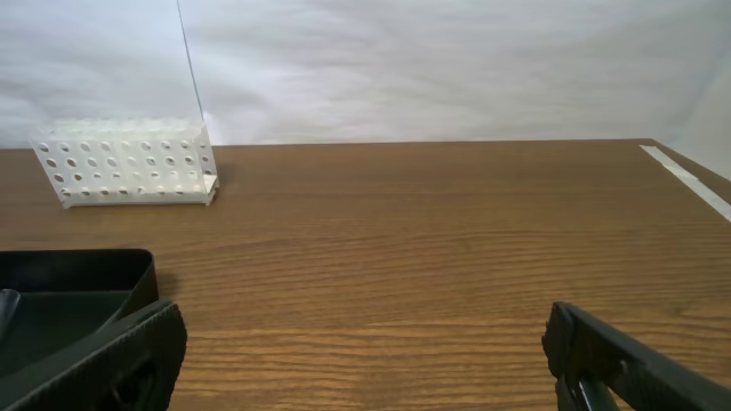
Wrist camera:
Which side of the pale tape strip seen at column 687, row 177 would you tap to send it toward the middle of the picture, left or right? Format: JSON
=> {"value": "right"}
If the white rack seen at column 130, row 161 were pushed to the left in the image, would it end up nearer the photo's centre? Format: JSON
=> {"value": "no"}
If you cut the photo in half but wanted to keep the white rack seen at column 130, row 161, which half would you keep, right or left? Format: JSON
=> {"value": "left"}
